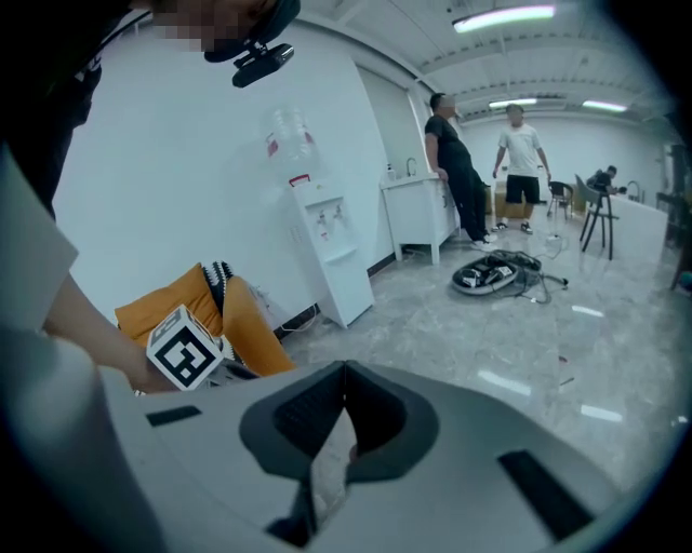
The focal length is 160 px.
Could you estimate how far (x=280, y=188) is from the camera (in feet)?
2.96

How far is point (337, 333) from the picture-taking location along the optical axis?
0.99 metres

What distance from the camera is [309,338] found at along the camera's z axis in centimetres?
101.0

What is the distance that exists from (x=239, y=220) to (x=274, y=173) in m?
0.36

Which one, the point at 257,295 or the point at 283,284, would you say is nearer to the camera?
the point at 257,295

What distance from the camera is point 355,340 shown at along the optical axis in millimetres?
894

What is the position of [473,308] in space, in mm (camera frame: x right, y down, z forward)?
(740, 178, 814)

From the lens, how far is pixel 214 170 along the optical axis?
0.65 meters

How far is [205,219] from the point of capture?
26.95 inches

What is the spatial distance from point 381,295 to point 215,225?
3.847 ft

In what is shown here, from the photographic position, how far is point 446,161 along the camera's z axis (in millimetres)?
1118

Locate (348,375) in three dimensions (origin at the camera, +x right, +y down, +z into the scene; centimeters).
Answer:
(0.1, 6.3, 9.6)

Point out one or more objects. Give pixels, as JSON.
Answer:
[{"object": "white water dispenser", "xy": [325, 250]}]

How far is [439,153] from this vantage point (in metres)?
1.11

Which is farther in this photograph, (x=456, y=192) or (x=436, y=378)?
(x=456, y=192)

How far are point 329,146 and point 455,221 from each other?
1.60 meters

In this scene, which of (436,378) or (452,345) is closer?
(436,378)

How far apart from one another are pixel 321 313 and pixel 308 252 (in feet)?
1.83
